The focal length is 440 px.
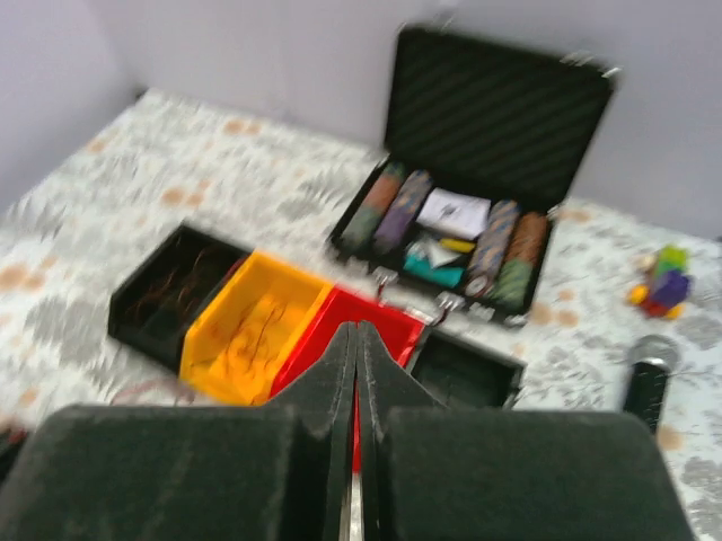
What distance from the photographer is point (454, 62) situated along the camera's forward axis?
0.617 metres

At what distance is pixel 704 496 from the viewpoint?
47.8 cm

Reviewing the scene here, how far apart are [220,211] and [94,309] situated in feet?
0.781

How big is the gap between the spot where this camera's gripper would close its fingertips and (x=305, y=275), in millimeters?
415

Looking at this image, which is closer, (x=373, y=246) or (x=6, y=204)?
(x=373, y=246)

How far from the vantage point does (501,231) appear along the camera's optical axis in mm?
642

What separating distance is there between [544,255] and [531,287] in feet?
0.207

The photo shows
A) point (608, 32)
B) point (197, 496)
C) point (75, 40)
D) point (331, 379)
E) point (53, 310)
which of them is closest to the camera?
point (197, 496)

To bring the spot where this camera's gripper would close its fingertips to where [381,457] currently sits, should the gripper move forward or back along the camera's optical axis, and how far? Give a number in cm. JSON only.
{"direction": "back", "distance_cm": 10.6}

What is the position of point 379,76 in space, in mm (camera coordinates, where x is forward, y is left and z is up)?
(718, -30, 325)

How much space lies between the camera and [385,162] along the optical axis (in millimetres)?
735

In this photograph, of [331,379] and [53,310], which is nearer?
[331,379]

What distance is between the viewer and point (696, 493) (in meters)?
0.480

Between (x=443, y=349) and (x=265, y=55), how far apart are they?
59.7cm

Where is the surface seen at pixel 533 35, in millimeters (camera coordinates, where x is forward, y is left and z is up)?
(585, -229, 320)

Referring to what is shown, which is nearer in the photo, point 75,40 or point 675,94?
point 675,94

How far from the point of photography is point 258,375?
55.7cm

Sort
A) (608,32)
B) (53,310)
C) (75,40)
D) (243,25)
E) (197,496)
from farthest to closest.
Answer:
(75,40) > (243,25) > (53,310) > (608,32) > (197,496)

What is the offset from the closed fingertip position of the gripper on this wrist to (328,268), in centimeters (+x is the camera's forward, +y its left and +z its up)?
(51.1, 4.7, 2.9)

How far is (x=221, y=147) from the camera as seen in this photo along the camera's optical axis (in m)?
0.824

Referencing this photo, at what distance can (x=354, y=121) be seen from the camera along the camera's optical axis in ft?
2.637

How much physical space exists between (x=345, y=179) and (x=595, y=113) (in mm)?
389

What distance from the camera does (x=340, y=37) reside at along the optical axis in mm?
695

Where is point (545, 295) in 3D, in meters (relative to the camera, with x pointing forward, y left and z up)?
(0.629, -0.262, -0.029)

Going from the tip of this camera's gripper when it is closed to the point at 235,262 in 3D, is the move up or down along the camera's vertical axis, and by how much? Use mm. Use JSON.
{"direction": "up", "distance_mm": 37}

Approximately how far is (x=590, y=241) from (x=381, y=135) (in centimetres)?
39.5

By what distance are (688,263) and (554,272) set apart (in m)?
0.209
